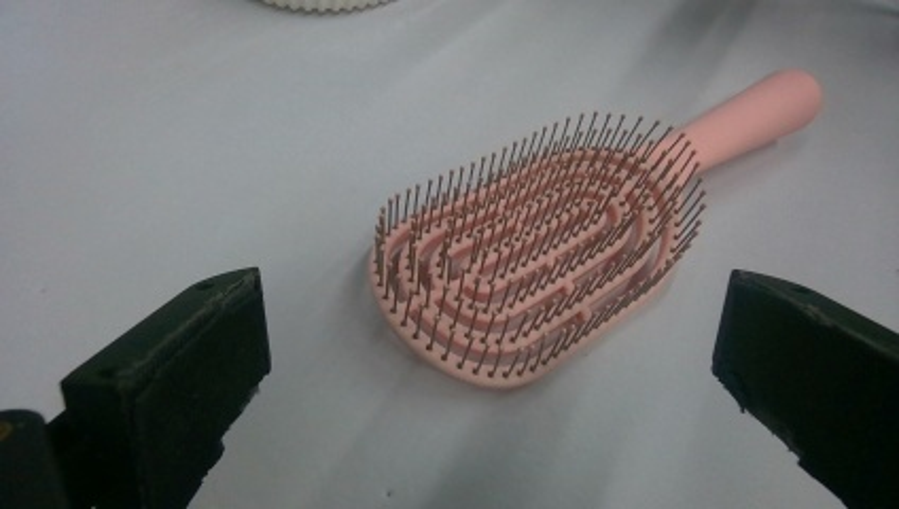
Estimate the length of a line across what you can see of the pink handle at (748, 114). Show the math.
Physical span ~ 2.5 cm
Endpoints: (738, 93), (763, 143)
Apparent span = sqrt((763 - 738)**2 + (143 - 93)**2) = 56 px
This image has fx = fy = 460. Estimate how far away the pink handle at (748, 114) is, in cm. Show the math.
Depth = focal length * physical span / apparent span = 460 * 2.5 / 56 = 20.5 cm
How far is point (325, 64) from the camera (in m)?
0.223
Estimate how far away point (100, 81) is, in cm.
20.2
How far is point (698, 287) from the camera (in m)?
0.175
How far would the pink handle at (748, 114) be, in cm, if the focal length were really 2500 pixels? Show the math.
Depth = focal length * physical span / apparent span = 2500 * 2.5 / 56 = 111.6 cm
